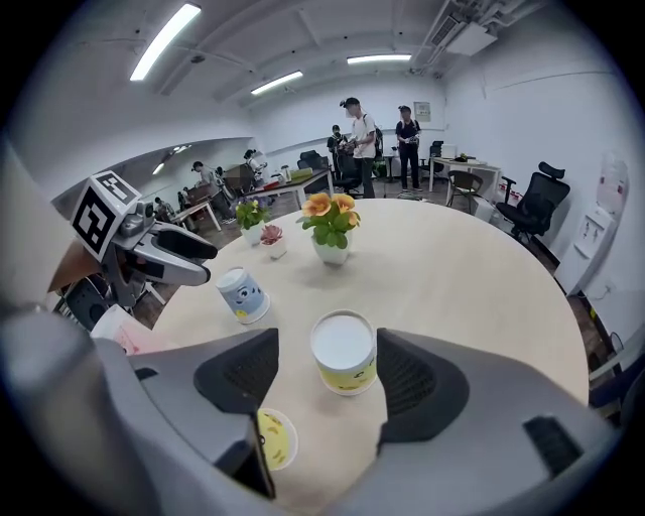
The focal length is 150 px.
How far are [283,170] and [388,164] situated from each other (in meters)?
3.501

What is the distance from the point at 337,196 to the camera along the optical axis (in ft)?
0.807

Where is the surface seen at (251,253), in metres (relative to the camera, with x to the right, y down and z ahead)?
(-0.235, -0.009, 0.445)

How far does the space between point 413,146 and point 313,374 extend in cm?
372.3

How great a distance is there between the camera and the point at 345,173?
2768 mm

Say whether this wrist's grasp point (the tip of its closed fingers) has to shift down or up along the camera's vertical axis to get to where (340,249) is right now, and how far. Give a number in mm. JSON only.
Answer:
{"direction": "up", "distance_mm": 66}

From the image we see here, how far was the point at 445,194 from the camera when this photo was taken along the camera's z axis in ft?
8.452

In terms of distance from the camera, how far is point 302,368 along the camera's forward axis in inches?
6.60

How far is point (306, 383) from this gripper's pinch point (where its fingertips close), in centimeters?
11.1

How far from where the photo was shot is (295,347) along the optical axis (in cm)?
19.3

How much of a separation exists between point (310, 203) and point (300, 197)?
1.384m

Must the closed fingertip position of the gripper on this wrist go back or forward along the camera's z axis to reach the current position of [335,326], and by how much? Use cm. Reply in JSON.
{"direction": "forward", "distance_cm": 2.0}

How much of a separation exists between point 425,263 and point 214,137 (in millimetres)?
4754

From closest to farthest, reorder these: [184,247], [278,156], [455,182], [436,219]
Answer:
[184,247] → [436,219] → [455,182] → [278,156]

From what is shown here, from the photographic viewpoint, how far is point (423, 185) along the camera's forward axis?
314.9cm

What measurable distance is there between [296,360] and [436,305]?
0.217m

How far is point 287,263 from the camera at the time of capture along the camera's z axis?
14.29 inches

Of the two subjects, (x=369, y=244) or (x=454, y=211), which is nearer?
(x=369, y=244)

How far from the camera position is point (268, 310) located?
254 mm

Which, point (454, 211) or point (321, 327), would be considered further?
point (454, 211)

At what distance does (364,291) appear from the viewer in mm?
251

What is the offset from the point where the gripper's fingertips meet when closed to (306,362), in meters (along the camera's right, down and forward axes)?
(-0.019, 0.084, 0.067)

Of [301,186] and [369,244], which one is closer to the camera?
[369,244]

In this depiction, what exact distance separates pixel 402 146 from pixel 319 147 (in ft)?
7.604

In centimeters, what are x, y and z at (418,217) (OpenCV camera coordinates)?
(28.8, -12.3, 43.1)

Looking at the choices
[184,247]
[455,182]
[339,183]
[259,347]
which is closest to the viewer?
[259,347]

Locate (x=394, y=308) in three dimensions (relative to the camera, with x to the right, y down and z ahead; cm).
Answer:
(10.2, 8.0, 21.3)
